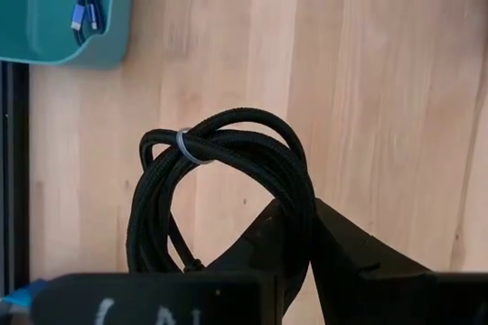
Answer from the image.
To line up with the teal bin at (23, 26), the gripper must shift left.
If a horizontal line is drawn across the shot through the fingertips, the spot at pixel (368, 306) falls below it.
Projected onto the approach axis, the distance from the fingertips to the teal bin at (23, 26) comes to 249 mm.
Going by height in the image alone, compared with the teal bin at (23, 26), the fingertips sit lower.
